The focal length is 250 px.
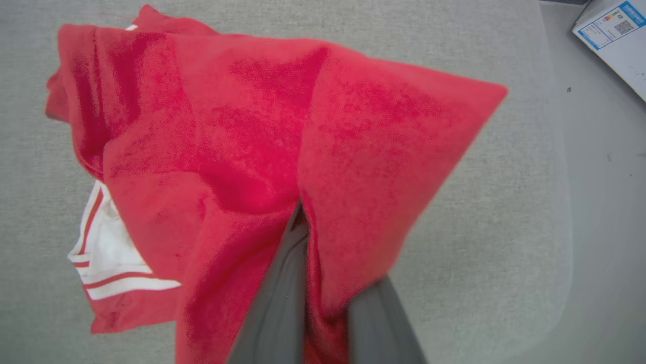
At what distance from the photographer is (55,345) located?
0.14m

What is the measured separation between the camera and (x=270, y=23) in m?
0.16

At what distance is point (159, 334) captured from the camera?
0.16 meters

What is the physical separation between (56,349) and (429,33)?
33.2 centimetres

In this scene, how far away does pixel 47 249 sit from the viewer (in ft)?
0.49

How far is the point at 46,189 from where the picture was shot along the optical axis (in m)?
0.15

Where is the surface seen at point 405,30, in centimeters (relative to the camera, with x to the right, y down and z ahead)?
(5.9, -10.5, 17.2)

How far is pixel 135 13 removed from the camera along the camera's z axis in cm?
15.7

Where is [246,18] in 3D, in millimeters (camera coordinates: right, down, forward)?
(-50, -106, 160)

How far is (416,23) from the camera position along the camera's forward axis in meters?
0.17

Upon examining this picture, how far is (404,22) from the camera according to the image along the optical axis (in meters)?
0.17

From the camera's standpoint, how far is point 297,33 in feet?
0.53

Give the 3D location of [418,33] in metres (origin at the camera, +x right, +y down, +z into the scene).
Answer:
(0.069, -0.104, 0.174)
